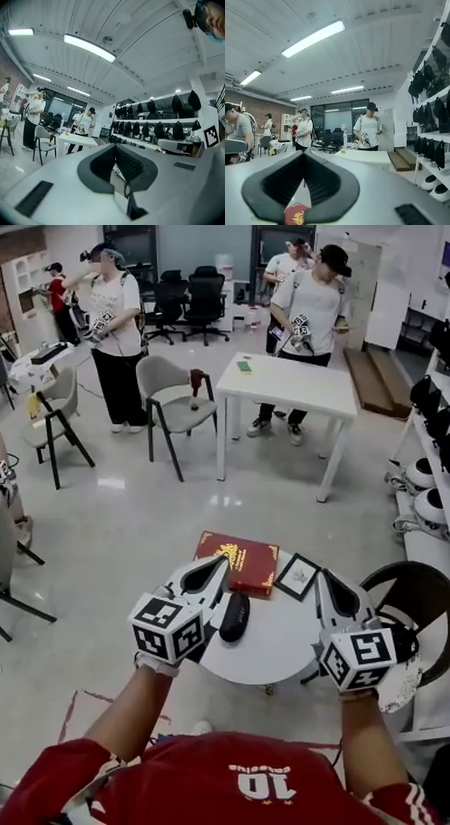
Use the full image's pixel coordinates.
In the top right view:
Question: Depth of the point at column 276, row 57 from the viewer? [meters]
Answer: about 1.877 meters

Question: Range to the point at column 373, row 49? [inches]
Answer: about 84.7 inches

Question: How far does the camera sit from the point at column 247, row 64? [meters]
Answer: about 1.741 meters

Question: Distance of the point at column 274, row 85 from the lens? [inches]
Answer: about 130.8 inches

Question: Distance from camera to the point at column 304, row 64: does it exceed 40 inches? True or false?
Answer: true

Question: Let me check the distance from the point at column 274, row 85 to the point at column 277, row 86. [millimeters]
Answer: about 121 millimeters

